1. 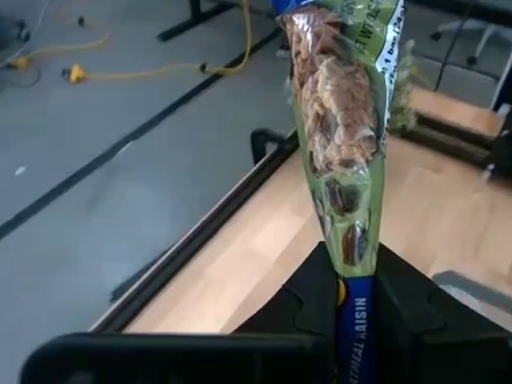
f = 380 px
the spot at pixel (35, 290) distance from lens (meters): 1.5
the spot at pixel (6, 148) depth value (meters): 2.1
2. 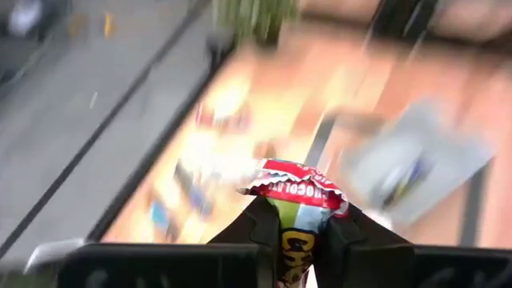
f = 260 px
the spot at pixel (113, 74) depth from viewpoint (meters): 2.1
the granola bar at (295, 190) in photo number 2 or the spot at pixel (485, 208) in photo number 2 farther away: spot at pixel (485, 208) in photo number 2
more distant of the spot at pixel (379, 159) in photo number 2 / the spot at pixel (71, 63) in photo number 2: spot at pixel (71, 63) in photo number 2
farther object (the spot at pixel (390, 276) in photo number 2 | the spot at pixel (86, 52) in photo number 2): spot at pixel (86, 52) in photo number 2
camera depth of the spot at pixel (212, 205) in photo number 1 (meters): 1.7
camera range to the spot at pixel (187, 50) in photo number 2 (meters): 2.1
